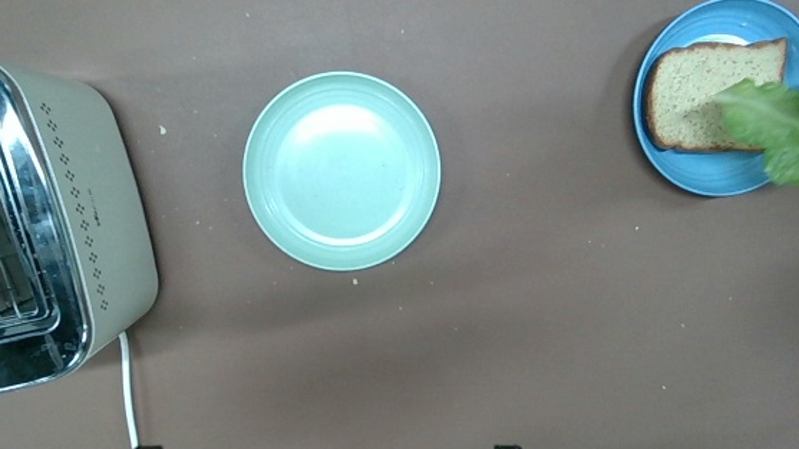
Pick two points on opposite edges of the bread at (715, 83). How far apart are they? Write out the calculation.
True size ≈ 10.9 cm
Opposite edges: (714, 41), (718, 149)
Size in the image = sqrt((718 - 714)^2 + (149 - 41)^2) = 108 px
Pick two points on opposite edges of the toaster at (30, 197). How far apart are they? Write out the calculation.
True size ≈ 24.1 cm
Opposite edges: (30, 71), (30, 385)
Size in the image = 385 - 71 = 314 px
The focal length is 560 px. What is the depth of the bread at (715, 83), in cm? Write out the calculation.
Depth = focal length * true size / size in the image = 560 * 10.9 / 108 = 56.5 cm
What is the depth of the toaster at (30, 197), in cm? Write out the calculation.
Depth = focal length * true size / size in the image = 560 * 24.1 / 314 = 43.0 cm
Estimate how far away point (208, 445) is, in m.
0.629
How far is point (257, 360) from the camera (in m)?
0.615
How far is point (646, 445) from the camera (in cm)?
65.2
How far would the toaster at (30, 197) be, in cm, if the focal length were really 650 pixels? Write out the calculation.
Depth = focal length * true size / size in the image = 650 * 24.1 / 314 = 49.9 cm
